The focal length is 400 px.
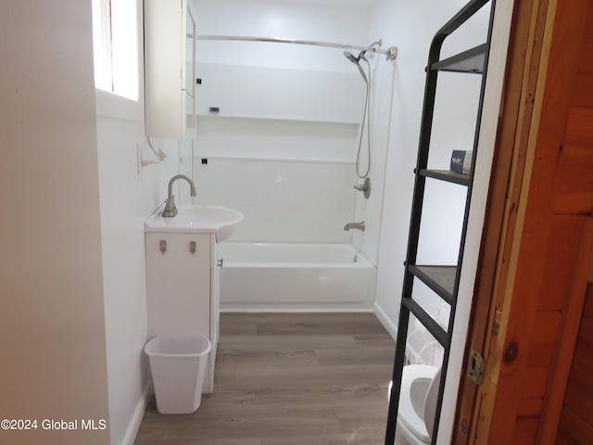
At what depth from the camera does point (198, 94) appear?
3678 millimetres

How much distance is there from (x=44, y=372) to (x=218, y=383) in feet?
5.94

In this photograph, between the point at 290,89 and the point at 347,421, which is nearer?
the point at 347,421

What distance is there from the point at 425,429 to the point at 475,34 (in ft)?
5.78

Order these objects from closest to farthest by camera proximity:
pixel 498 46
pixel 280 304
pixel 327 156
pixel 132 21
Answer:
pixel 498 46 < pixel 132 21 < pixel 280 304 < pixel 327 156

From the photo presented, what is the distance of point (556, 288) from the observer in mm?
738

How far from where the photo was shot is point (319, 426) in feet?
6.54

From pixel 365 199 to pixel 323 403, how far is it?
6.55 ft

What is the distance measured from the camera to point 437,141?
7.63 ft

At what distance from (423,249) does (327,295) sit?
1107 millimetres

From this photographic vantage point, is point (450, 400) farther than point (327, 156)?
No

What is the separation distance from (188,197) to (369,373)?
7.46 ft

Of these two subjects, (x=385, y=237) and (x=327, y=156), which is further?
(x=327, y=156)

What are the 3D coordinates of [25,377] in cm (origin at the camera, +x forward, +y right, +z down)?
(58, -39, 22)

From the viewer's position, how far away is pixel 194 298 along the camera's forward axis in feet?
7.00

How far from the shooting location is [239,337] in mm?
2844

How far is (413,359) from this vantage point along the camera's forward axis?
2500 millimetres

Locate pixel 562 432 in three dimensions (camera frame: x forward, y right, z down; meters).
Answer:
(0.79, 0.52, 0.41)

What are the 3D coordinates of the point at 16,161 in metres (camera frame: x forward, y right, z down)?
(0.54, -0.38, -0.08)

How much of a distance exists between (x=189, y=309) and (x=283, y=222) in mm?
1997

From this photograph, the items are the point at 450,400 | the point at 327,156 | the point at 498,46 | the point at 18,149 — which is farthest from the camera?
the point at 327,156

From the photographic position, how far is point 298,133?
3.92 m

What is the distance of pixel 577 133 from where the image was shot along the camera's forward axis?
68 cm
